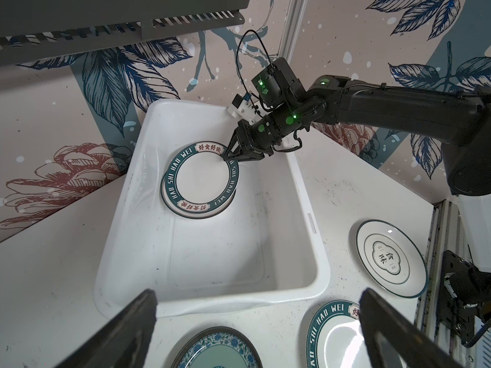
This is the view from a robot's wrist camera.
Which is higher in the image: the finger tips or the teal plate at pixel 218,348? the finger tips
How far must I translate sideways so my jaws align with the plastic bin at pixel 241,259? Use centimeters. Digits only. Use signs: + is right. -3.0
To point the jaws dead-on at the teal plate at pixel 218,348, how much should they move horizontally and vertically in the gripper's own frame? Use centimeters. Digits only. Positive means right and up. (-6.2, -30.5)
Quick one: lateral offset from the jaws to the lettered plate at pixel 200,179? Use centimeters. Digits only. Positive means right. -13.4
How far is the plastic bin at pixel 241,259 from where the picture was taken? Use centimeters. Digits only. 44.5
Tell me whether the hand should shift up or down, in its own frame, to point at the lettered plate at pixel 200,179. down
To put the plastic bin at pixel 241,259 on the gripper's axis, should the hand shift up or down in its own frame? down
